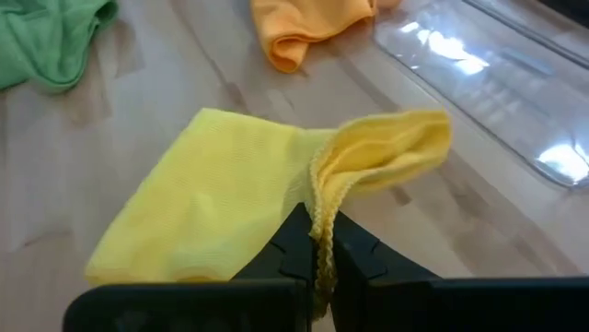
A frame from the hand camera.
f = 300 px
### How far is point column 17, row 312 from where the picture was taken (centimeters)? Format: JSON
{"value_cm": 18.1}

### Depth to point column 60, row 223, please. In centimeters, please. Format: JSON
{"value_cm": 21.1}

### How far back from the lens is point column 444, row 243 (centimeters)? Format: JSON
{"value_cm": 19.2}

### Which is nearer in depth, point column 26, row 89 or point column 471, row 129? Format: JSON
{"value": "point column 471, row 129"}

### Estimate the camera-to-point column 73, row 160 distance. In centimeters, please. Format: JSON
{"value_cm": 24.0}

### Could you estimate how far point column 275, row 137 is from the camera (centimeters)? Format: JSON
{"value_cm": 21.9}

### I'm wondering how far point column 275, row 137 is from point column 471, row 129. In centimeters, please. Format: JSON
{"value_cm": 15.7}

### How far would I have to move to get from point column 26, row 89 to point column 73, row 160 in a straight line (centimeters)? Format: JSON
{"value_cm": 11.7}

